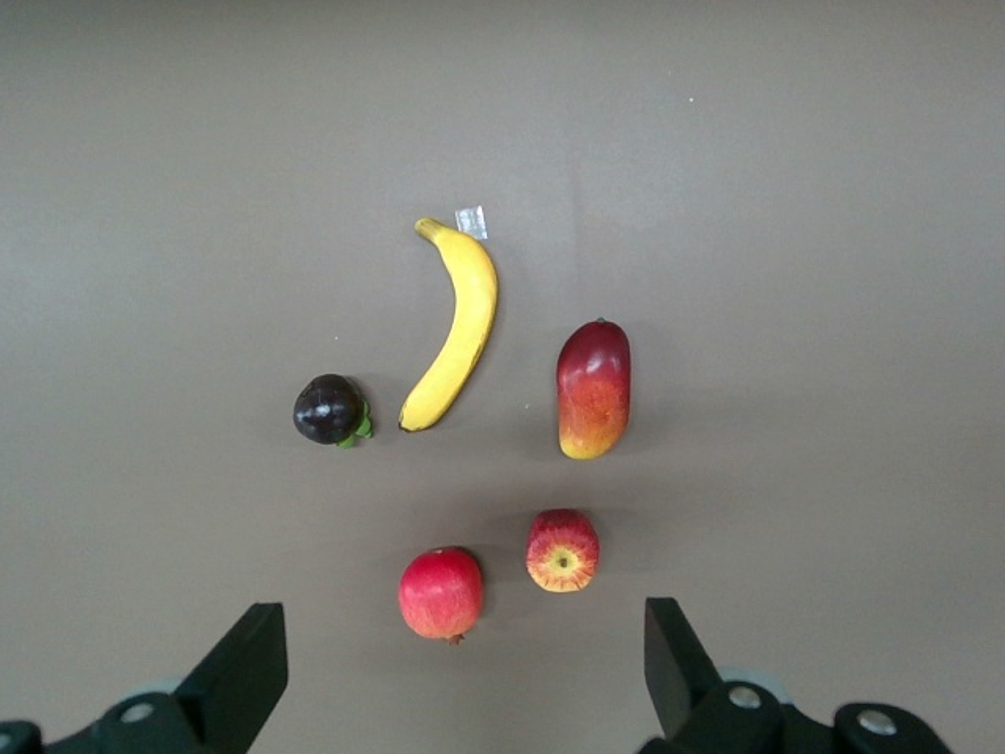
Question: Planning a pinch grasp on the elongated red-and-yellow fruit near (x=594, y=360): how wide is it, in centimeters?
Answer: Roughly 6.0 cm.

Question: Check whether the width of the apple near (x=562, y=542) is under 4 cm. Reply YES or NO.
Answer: NO.

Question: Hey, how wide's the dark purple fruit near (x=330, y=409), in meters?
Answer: Roughly 0.063 m.

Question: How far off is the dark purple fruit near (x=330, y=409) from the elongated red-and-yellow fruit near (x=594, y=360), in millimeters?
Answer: Roughly 229 mm.

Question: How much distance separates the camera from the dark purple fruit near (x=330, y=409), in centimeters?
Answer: Roughly 52.6 cm.

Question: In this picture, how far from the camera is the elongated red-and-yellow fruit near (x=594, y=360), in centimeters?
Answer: Roughly 49.8 cm.

